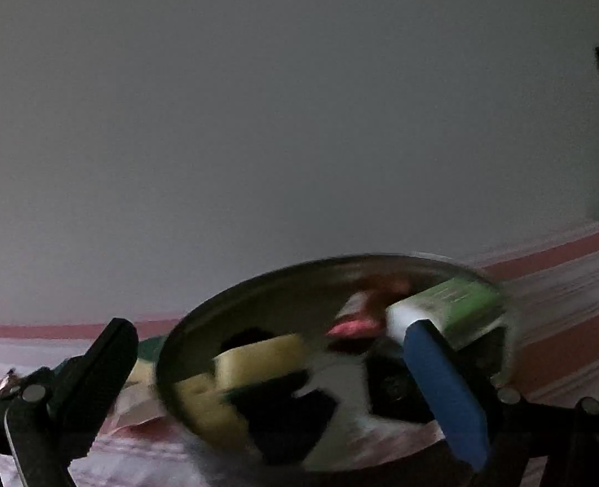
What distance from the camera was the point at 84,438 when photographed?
0.063 meters

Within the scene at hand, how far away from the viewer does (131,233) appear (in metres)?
0.432

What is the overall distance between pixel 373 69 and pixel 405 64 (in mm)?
44

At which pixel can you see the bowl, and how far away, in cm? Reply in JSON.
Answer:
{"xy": [211, 320], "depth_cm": 30.1}

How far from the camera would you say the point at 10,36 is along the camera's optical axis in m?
0.328

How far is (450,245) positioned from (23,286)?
693mm

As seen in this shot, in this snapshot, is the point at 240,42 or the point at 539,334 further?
the point at 240,42

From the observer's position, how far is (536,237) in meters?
0.441

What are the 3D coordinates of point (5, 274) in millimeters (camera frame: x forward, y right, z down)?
(447, -526, 65)

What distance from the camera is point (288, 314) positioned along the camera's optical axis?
32.7cm

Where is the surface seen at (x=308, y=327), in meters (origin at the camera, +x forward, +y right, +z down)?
(0.316, 0.010, 0.079)

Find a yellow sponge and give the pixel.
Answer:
(261,365)

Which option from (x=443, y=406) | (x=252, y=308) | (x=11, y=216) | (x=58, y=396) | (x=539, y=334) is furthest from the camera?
(x=11, y=216)

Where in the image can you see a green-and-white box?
(454, 304)

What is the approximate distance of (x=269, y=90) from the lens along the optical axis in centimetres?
38.2

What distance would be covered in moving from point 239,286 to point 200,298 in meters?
0.151

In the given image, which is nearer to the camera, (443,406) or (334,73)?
(443,406)

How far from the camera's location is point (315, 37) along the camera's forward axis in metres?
0.361

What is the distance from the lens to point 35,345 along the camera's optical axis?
0.363m

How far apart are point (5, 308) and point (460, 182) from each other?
799 mm
